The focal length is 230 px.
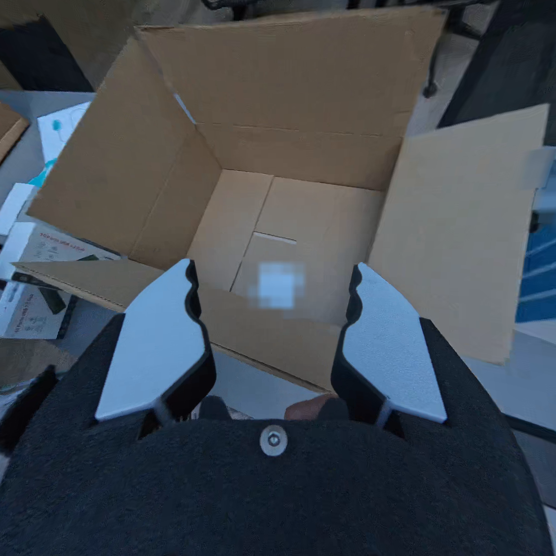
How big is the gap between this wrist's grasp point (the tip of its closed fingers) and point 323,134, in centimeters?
43.7

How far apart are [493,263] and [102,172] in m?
0.603

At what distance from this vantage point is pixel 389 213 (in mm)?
385

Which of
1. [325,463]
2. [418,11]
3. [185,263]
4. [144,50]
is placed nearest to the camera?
[325,463]

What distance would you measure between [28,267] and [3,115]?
900mm

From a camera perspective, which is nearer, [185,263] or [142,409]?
[142,409]

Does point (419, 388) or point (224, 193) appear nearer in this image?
point (419, 388)

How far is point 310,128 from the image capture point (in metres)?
0.463

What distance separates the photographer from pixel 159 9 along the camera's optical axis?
2.549 m

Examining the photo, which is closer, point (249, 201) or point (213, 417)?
point (213, 417)

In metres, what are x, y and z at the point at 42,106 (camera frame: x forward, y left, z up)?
(0.853, 0.860, 0.626)

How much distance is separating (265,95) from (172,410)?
20.28 inches

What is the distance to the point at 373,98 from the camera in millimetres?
369

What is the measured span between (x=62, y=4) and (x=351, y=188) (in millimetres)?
4113

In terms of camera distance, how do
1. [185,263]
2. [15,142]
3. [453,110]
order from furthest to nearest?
[15,142] → [453,110] → [185,263]

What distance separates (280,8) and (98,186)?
9.172 feet

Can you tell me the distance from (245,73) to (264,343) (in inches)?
17.49

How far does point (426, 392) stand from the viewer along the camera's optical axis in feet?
0.205

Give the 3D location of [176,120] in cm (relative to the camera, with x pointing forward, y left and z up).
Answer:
(51.4, 22.4, 34.7)

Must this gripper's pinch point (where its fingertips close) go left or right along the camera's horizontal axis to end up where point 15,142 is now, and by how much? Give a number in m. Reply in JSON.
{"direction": "left", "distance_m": 0.930}

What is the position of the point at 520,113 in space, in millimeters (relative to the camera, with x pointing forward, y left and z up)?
(317, -330, 223)

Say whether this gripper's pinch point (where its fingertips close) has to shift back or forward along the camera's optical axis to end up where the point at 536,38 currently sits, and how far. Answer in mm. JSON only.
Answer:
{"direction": "forward", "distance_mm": 303}

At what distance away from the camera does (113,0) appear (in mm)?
2836

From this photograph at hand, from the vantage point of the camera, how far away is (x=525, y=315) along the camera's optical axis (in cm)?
38.0

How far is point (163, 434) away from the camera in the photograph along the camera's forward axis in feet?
0.162

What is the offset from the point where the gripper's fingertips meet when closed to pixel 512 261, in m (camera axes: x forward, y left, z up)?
(0.125, -0.272, 0.009)

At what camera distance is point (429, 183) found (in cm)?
36.0
